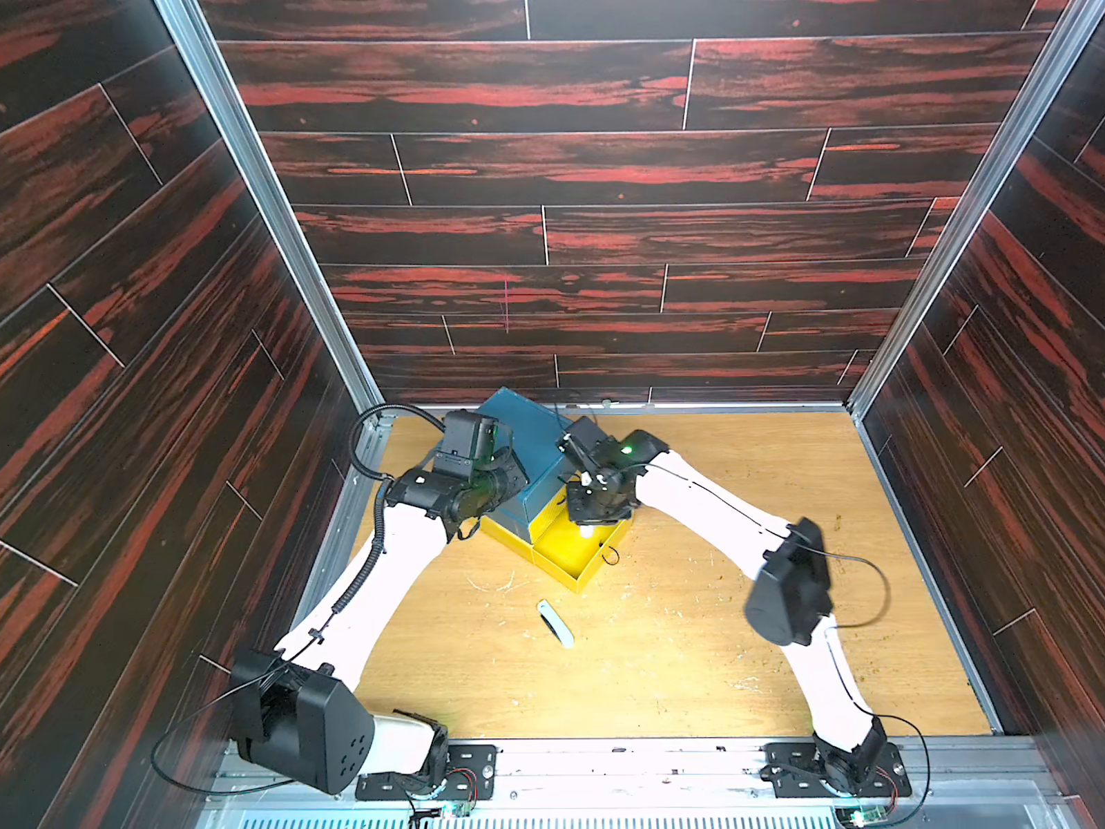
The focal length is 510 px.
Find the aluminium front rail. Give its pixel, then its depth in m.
(1007, 780), 0.745 m
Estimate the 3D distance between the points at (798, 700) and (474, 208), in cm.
98.7
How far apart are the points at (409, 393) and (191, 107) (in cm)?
63.5
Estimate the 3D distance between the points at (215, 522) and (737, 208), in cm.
97.3
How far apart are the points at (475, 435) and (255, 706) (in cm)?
33.2
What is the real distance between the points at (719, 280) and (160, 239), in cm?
87.8
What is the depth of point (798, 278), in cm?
97.0
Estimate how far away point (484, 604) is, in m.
0.931
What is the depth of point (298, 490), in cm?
96.3
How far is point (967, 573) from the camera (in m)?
0.909
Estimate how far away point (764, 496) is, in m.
1.087
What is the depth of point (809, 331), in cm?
108.9
